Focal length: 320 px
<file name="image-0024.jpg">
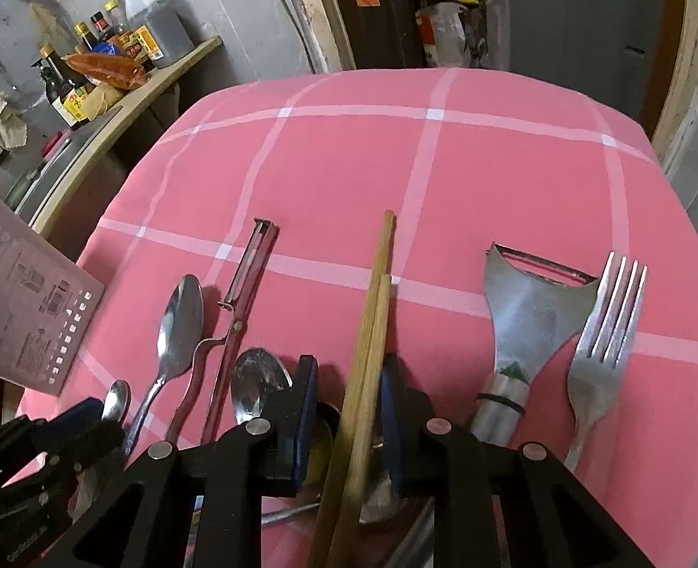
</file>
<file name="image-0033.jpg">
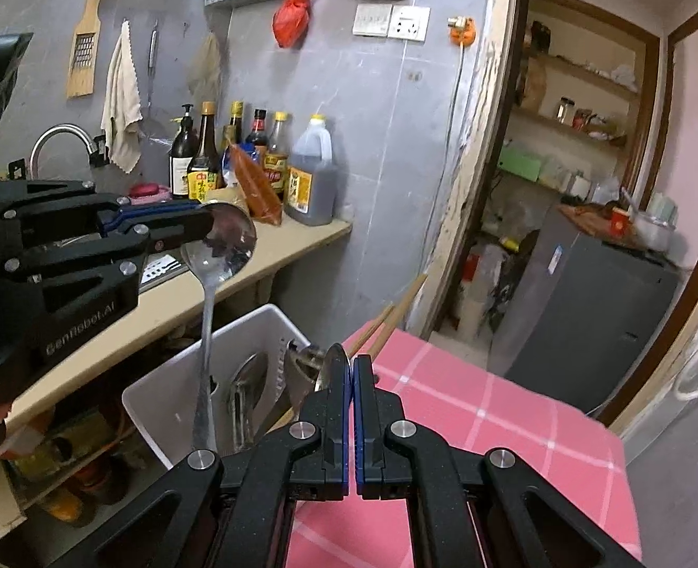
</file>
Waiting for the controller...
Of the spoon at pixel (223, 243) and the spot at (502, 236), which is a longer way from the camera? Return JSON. {"answer": "spot at (502, 236)"}
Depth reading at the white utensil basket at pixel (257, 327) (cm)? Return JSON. {"answer_cm": 20.0}
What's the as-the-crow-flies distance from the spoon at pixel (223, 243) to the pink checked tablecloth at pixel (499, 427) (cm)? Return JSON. {"answer_cm": 34.1}
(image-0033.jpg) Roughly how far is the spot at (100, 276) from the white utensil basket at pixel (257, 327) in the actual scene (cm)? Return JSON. {"answer_cm": 11.8}
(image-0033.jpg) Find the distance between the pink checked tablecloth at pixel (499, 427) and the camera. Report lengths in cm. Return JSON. {"answer_cm": 31.8}
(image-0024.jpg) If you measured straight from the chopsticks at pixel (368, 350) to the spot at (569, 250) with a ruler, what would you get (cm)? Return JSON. {"answer_cm": 9.4}
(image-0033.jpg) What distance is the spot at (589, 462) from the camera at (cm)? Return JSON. {"answer_cm": 26.7}
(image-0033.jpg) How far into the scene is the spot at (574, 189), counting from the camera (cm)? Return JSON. {"answer_cm": 140.4}
